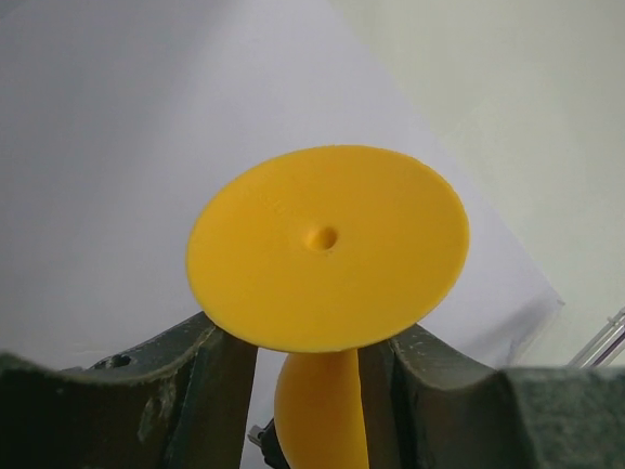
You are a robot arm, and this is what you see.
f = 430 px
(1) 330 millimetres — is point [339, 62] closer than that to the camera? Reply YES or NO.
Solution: NO.
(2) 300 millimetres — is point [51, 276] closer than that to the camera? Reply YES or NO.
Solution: NO.
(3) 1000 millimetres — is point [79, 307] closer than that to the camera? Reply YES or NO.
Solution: YES.
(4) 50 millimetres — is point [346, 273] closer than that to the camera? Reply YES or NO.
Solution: NO.
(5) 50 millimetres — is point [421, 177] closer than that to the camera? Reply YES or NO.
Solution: NO.
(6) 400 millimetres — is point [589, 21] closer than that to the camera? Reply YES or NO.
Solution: NO.
